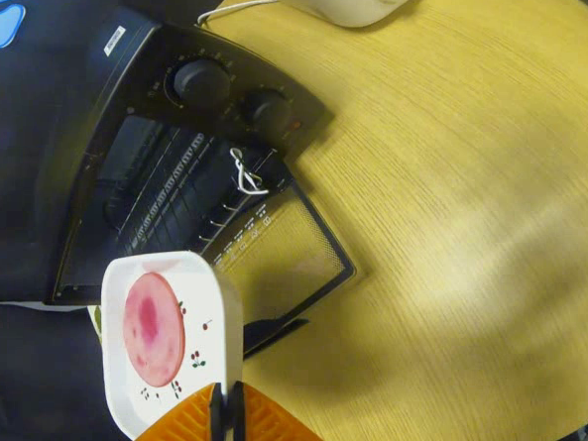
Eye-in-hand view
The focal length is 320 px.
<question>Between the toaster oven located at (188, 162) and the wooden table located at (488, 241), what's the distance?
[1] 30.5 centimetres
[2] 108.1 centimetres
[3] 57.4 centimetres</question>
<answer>[1] 30.5 centimetres</answer>
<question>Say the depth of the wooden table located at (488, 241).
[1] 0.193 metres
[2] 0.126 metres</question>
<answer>[1] 0.193 metres</answer>
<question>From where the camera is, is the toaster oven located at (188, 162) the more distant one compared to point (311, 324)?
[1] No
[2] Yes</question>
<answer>[2] Yes</answer>
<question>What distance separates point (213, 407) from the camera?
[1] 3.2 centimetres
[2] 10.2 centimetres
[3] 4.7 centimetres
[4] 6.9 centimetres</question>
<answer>[2] 10.2 centimetres</answer>
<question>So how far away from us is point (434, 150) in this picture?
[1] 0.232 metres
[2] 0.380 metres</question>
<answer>[1] 0.232 metres</answer>
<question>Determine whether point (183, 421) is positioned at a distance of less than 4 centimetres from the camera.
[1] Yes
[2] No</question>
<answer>[2] No</answer>
